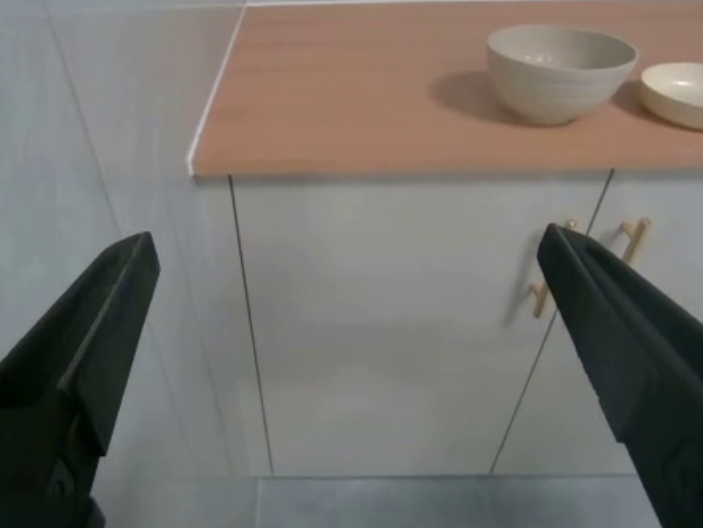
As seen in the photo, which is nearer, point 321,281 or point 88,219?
point 88,219

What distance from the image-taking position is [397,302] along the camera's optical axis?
2.134 ft

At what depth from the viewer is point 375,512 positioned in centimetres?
98.2

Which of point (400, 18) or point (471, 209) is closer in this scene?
point (471, 209)

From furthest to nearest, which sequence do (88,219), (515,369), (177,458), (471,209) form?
(515,369), (471,209), (177,458), (88,219)

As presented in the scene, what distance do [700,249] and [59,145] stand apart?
2.201 feet

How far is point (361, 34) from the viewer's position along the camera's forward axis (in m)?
0.795

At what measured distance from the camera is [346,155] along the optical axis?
19.36 inches

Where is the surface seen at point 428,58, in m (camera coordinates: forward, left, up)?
(0.730, -0.104, 0.285)

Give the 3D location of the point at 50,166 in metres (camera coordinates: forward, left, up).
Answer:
(0.228, 0.139, 0.045)

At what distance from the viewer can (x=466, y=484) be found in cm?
103.1

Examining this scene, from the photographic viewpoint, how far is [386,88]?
0.631 metres

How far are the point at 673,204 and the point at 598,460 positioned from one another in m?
0.626

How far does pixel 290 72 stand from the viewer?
0.662 m

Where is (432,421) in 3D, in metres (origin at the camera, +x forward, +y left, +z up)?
(0.865, -0.132, -0.260)

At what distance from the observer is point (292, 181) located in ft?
1.700

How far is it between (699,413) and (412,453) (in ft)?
3.019

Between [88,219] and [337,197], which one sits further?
[337,197]

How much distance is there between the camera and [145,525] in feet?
1.190

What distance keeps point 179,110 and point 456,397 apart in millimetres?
598

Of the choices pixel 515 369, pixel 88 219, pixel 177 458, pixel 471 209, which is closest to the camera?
pixel 88 219

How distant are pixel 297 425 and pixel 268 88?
1.713ft

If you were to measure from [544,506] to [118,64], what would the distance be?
3.450ft
